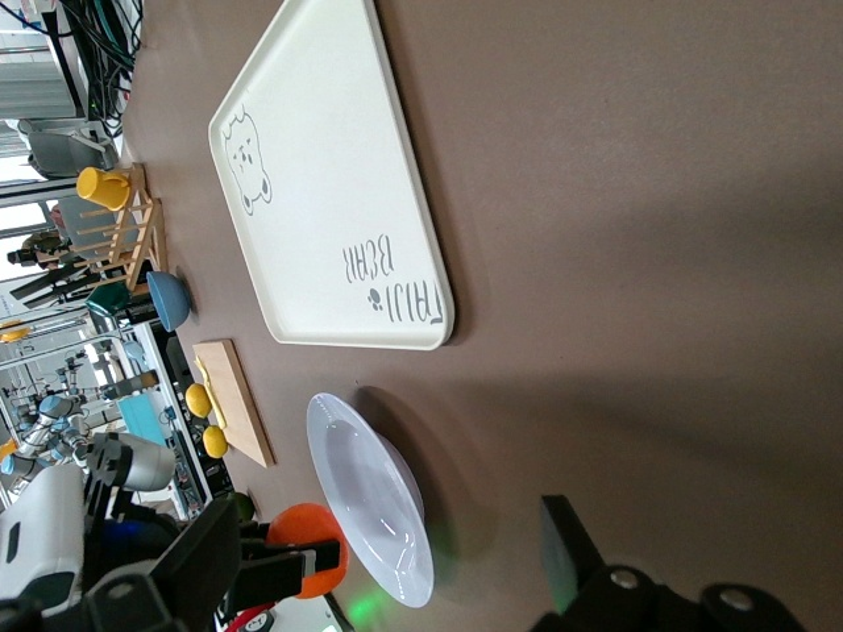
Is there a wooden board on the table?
Yes, there is a wooden board on the table.

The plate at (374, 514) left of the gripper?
yes

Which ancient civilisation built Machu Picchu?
The Inca

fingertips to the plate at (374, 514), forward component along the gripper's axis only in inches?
14.1 inches

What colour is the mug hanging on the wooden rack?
The mug is yellow.

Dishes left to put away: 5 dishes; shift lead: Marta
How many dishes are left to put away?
5 dishes

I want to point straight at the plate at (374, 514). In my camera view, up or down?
down

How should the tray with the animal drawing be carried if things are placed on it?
Keep it level

